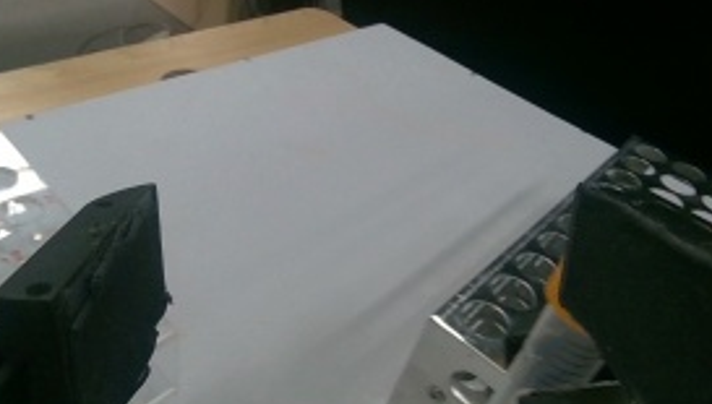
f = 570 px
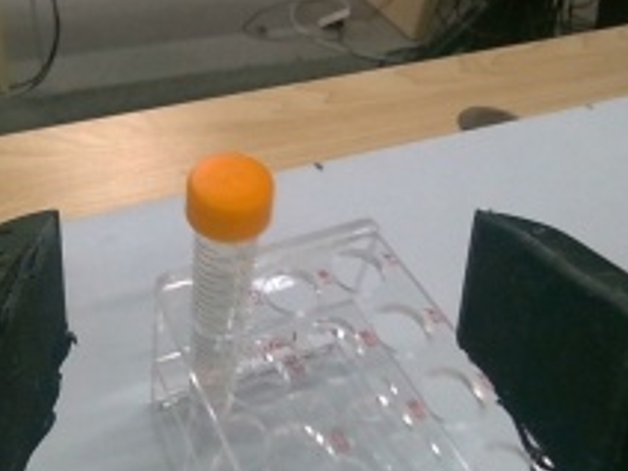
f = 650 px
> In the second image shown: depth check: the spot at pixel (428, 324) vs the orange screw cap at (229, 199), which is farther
The spot at pixel (428, 324) sits farther back.
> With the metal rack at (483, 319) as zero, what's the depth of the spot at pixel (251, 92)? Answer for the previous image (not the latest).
0.240 m.
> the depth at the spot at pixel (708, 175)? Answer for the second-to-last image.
Maybe 0.359 m.
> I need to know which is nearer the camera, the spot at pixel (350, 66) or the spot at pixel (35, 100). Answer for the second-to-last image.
The spot at pixel (35, 100), I think.
